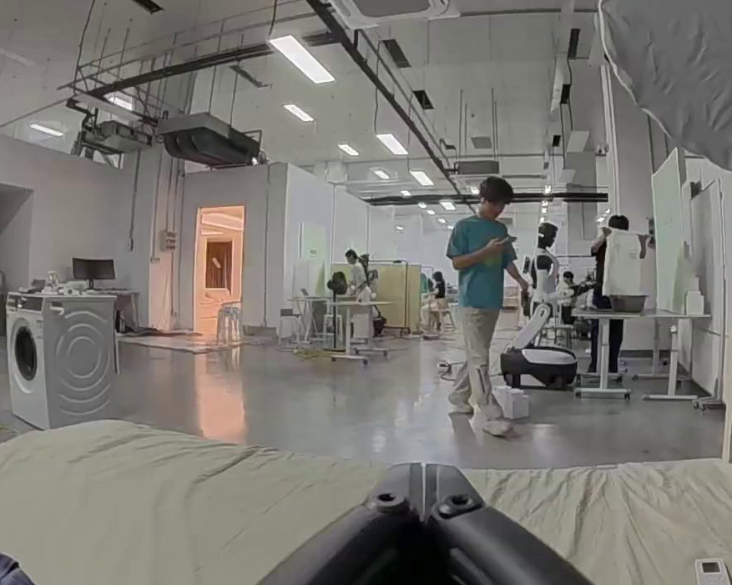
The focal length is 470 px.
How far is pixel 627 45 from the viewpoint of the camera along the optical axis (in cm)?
103.1

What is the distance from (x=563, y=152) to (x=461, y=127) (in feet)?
6.579

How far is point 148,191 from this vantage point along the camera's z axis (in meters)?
7.682

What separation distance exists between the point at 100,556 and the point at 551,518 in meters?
0.841

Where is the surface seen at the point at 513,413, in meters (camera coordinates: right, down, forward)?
(1.035, 0.874, 3.194)

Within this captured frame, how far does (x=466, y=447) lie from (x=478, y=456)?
196mm

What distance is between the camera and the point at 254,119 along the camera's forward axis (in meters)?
8.011

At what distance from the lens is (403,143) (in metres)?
7.833

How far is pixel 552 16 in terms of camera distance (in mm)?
5864

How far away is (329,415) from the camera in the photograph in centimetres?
360.5

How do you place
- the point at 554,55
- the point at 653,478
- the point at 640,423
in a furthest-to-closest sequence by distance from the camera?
the point at 554,55
the point at 640,423
the point at 653,478

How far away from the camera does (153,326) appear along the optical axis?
24.924ft

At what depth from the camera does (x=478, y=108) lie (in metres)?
8.087

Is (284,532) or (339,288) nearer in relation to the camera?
(284,532)

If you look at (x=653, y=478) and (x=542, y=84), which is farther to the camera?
(x=542, y=84)

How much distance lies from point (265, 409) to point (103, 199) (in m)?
5.714

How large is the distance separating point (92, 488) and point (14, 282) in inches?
277.55

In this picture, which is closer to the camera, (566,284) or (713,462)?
(713,462)

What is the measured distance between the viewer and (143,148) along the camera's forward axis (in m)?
7.657

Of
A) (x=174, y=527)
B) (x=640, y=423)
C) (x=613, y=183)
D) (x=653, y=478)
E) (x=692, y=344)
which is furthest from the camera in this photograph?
(x=613, y=183)

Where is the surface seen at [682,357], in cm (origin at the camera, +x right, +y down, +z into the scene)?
(306.3, 68.2, 390.9)

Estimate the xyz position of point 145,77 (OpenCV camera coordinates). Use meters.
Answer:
(-3.043, -2.817, 5.557)

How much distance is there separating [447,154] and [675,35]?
7.657 meters
